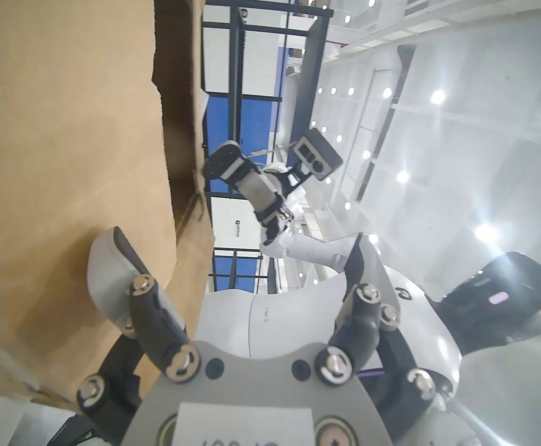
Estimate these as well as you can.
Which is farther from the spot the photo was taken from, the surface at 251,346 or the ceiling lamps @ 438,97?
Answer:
The ceiling lamps @ 438,97.
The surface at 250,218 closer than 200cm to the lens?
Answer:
No.
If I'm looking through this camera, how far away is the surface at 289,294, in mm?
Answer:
547mm.
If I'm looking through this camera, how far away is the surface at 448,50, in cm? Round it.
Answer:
363cm.
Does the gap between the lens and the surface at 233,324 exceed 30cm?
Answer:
Yes.
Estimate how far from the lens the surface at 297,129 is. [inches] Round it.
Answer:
40in.
